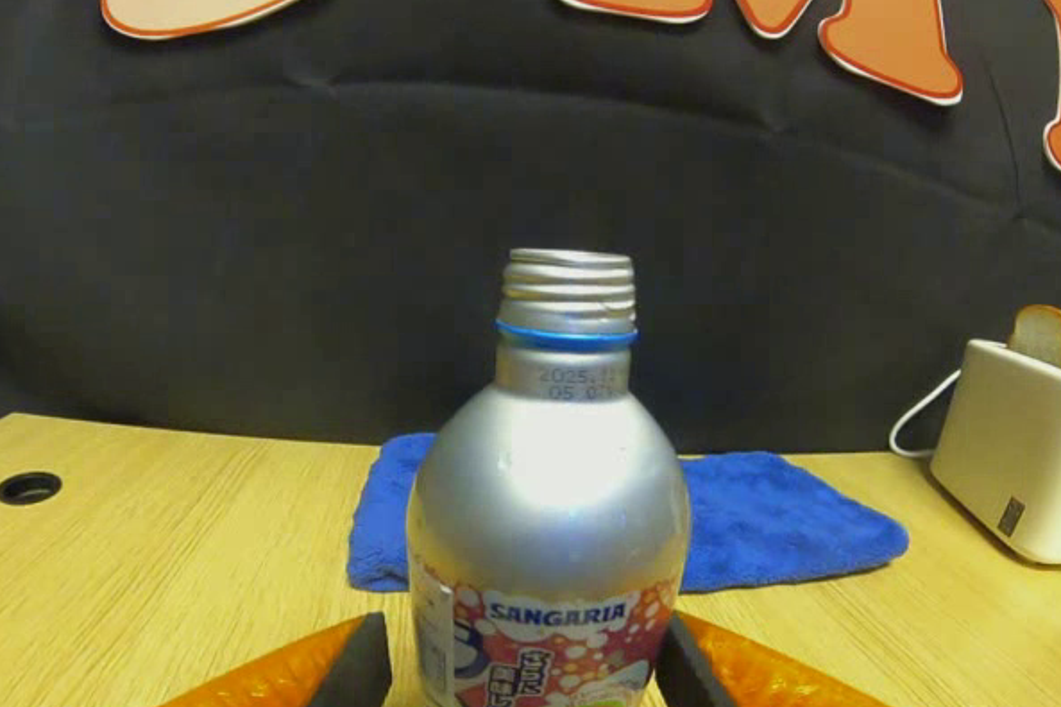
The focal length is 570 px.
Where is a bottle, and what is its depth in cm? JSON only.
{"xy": [548, 498], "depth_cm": 9.6}
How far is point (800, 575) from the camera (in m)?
0.28
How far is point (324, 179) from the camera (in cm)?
35.0
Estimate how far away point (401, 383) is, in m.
0.41
